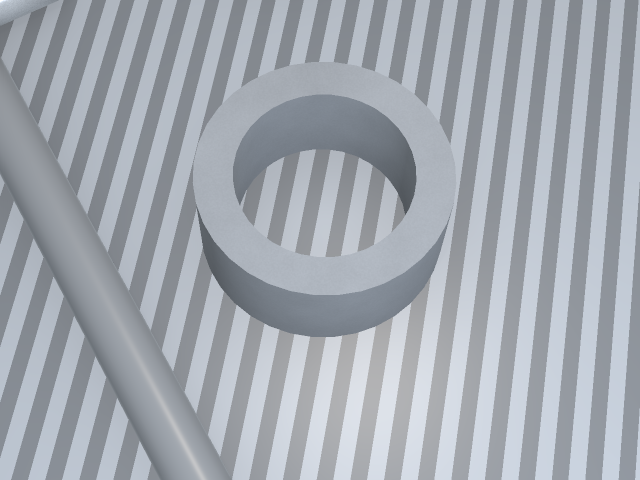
how far away is point [593, 418] from the camera in this shot
Tell me briefly.
Point [593, 418] appears at a camera distance of 503 mm.
Would you say point [218, 69] sits under 300 mm away from the camera? True or false?
False.
How much distance separates the camera from point [116, 434]? Tell me briefly.
Point [116, 434] is at a depth of 496 mm.
